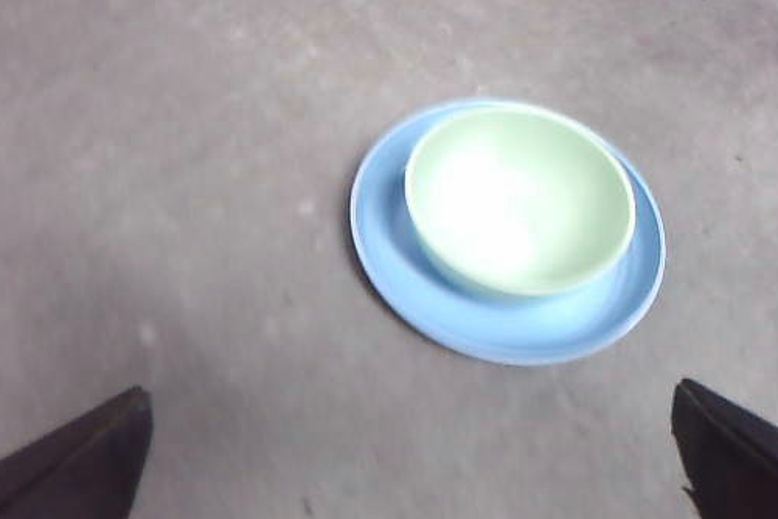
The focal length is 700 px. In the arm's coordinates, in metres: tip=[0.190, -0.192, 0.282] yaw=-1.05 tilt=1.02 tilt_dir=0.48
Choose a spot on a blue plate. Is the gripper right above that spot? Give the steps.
Blue plate: pixel (570, 325)
Spot straight below the gripper: below the image
Gap right in the image ≈ 0.110 m
Gap up in the image ≈ 0.166 m
Image right, in the arm's axes = (cos(yaw), sin(yaw)) = (cos(-1.05), sin(-1.05)) = (0.498, -0.867)
Image up, in the arm's axes = (-sin(yaw), cos(yaw)) = (0.867, 0.498)
Move = gap right × image right + gap up × image up = 0.110 × (0.498, -0.867) + 0.166 × (0.867, 0.498) = (0.199, -0.013) m
New position = tip + move = (0.190, -0.192) + (0.199, -0.013) = (0.389, -0.205) m
Length of the move = √(0.199² + (-0.013)²) = 0.199 m
Lined up (within 0.02 m)? 0.199 ≥ 0.02, so no
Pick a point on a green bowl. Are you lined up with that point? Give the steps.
Green bowl: pixel (519, 198)
Spot straight below the gripper: below the image
Gap right in the image ≈ 0.088 m
Gap up in the image ≈ 0.266 m
Image right, in the arm's axes = (cos(yaw), sin(yaw)) = (cos(-1.05), sin(-1.05)) = (0.498, -0.867)
Image up, in the arm's axes = (-sin(yaw), cos(yaw)) = (0.867, 0.498)
Move = gap right × image right + gap up × image up = 0.088 × (0.498, -0.867) + 0.266 × (0.867, 0.498) = (0.274, 0.056) m
New position = tip + move = (0.190, -0.192) + (0.274, 0.056) = (0.464, -0.136) m
Length of the move = √(0.274² + 0.056²) = 0.280 m
Lined up (within 0.02 m)? 0.280 ≥ 0.02, so no
